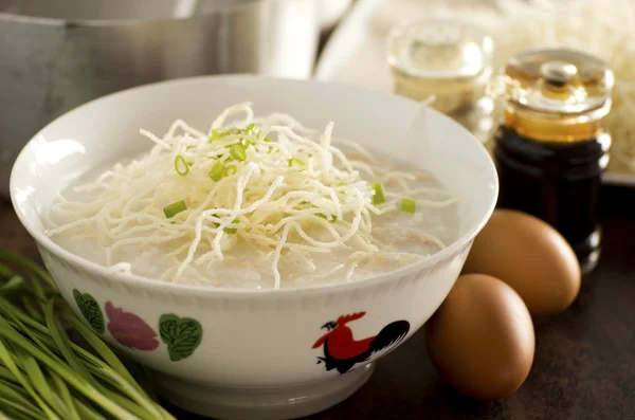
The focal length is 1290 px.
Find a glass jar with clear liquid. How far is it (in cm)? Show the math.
Pixel: (445, 69)
Opposite edges: (401, 24), (492, 126)
Size in pixels = sqrt((492 - 401)^2 + (126 - 24)^2) = 137 px
Real size: about 7.0 cm
Depth = focal length * real size / size in pixels = 1290 * 7.0 / 137 = 65.9 cm
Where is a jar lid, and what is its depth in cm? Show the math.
Pixel: (557, 94)
Opposite edges: (504, 92), (610, 95)
Size in pixels = sqrt((610 - 504)^2 + (95 - 92)^2) = 106 px
Real size: about 5.1 cm
Depth = focal length * real size / size in pixels = 1290 * 5.1 / 106 = 62.1 cm
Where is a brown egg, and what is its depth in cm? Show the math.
Pixel: (482, 338)
Opposite edges: (472, 274), (490, 399)
Size in pixels = sqrt((490 - 472)^2 + (399 - 274)^2) = 126 px
Real size: about 5.2 cm
Depth = focal length * real size / size in pixels = 1290 * 5.2 / 126 = 53.2 cm
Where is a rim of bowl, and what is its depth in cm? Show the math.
Pixel: (238, 290)
Opposite edges: (14, 210), (488, 218)
Size in pixels = sqrt((488 - 14)^2 + (218 - 210)^2) = 474 px
Real size: about 17.6 cm
Depth = focal length * real size / size in pixels = 1290 * 17.6 / 474 = 47.9 cm
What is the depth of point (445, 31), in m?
0.683
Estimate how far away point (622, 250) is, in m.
0.647
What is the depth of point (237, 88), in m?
0.622
